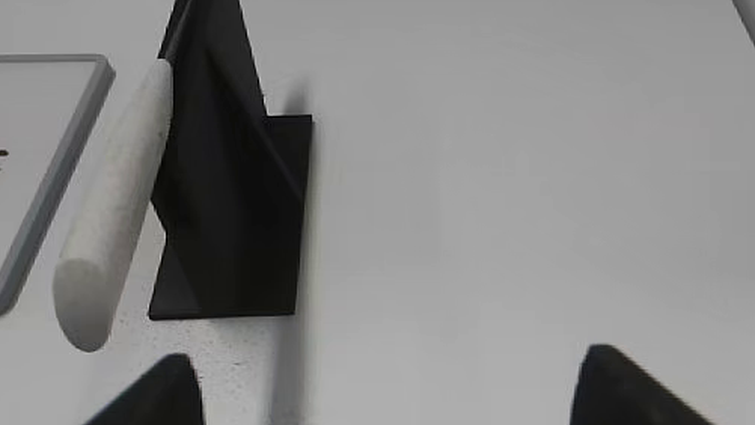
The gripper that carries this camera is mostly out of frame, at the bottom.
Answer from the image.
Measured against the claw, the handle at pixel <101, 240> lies left.
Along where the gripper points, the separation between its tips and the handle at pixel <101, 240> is 0.12 meters.
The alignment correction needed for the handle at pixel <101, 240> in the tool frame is 0.09 meters left and 0.02 meters down.
